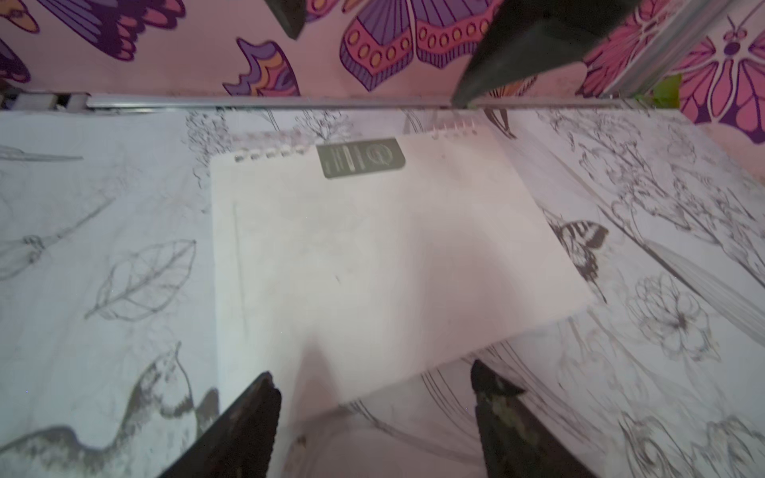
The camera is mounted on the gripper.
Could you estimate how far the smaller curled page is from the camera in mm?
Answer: From where the picture was taken, the smaller curled page is about 156 mm away.
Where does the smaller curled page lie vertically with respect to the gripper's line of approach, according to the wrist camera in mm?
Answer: In the gripper's frame, the smaller curled page sits relative to its pointing line, up or down, at 7 mm up.
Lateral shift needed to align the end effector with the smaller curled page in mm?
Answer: Measured sideways from the fingers, the position of the smaller curled page is 8 mm right.
